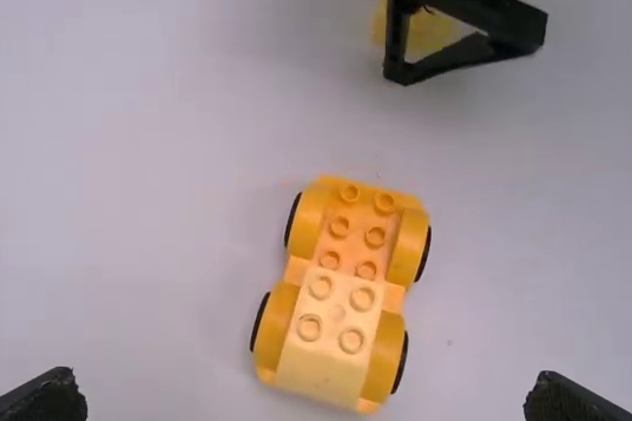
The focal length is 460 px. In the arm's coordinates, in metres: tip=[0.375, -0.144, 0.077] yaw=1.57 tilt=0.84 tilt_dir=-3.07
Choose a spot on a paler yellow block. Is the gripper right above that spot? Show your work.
Paler yellow block: at (329, 342)
Going straight down, the gripper lands at: (322, 405)
Offset right in the picture ≈ 0.003 m
Offset up in the picture ≈ 0.022 m
Picture right, in the arm's axes = (cos(yaw), sin(yaw)) = (cos(1.57), sin(1.57)) = (0.001, 1.000)
Picture up, in the arm's axes = (-sin(yaw), cos(yaw)) = (-1.000, 0.001)
Move = offset right * picture right + offset up * picture up = 0.003 * (0.001, 1.000) + 0.022 * (-1.000, 0.001) = (-0.022, 0.003) m
Target = tip + move = (0.375, -0.144) + (-0.022, 0.003) = (0.353, -0.141) m
Distance to move = sqrt((-0.022)^2 + 0.003^2) = 0.022 m
Lined up (within 0.02 m)? 0.022 >= 0.02, so no
